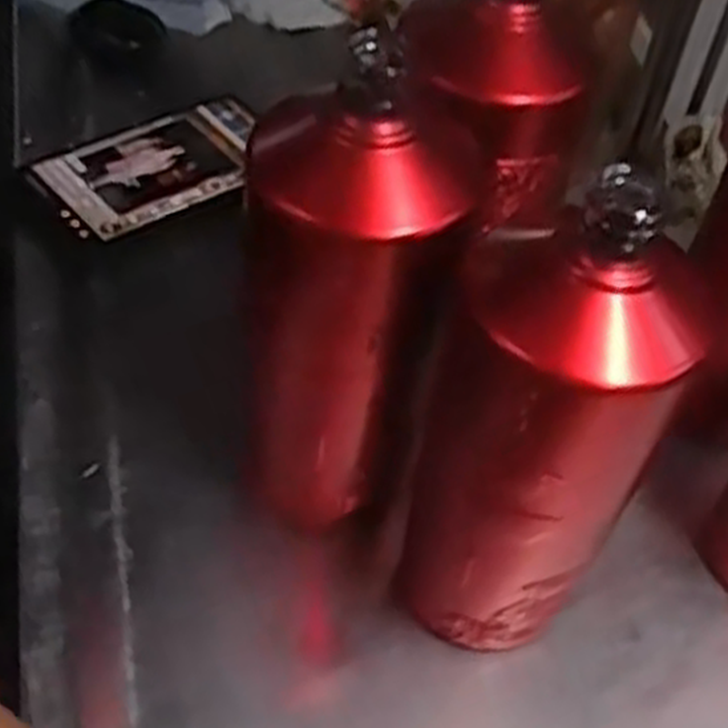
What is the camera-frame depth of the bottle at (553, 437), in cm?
39.2
